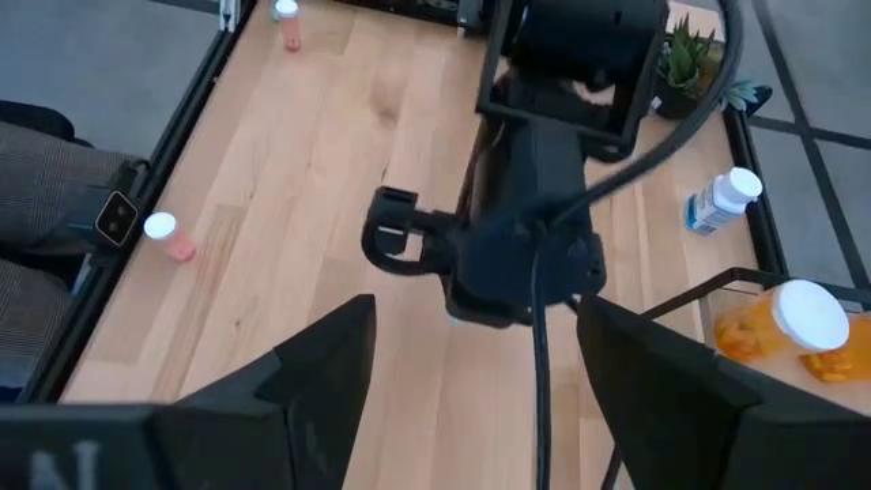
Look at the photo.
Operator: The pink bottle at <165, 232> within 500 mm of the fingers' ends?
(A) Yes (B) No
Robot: A
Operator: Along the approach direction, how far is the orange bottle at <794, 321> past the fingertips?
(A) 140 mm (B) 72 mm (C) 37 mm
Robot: A
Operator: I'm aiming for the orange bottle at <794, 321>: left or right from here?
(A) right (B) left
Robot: A
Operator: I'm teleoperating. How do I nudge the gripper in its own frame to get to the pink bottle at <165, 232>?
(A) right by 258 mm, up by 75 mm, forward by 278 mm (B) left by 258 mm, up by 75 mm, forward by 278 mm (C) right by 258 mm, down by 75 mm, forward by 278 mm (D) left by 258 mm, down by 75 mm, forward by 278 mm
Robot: D
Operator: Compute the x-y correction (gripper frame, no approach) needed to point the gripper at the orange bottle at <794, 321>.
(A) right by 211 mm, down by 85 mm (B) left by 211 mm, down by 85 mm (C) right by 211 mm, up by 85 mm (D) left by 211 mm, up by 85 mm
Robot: A
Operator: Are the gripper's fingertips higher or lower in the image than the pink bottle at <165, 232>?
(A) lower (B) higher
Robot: A
